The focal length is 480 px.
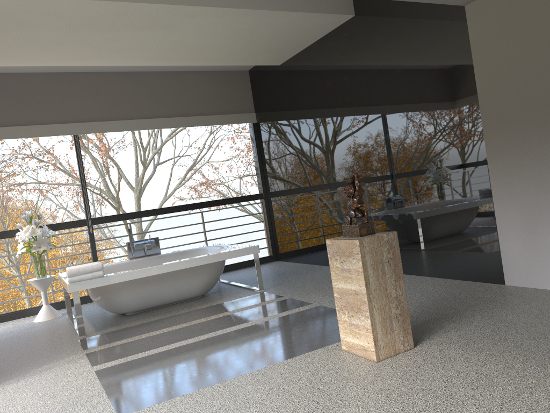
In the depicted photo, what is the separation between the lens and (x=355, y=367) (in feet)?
8.70

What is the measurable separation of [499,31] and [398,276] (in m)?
2.19

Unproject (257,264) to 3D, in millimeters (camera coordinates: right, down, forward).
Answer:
(-197, 689, 5205)

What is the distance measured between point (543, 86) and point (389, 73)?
161cm

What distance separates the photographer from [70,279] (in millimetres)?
4309

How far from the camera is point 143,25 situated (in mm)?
4478

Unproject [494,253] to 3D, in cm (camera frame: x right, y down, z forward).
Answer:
(183, 43, 398)

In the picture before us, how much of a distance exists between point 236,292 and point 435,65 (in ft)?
10.2

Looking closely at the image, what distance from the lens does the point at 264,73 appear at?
698 centimetres

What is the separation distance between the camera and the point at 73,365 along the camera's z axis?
3494 millimetres

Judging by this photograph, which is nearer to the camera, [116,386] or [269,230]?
[116,386]

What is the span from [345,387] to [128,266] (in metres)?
3.88

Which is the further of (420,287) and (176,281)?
(176,281)

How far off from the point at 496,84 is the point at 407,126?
1.01 m

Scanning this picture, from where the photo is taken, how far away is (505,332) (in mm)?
2838

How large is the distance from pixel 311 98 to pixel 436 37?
2076 millimetres

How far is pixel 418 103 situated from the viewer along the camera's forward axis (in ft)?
14.7

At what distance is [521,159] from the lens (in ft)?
12.0

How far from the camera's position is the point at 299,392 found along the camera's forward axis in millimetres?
2428

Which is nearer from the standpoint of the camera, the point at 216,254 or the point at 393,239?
the point at 393,239

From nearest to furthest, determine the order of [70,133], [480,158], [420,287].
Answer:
[480,158] < [420,287] < [70,133]

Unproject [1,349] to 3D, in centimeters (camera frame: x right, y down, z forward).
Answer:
(-250, 135, 436)

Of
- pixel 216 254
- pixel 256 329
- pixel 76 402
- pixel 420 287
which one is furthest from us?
pixel 216 254
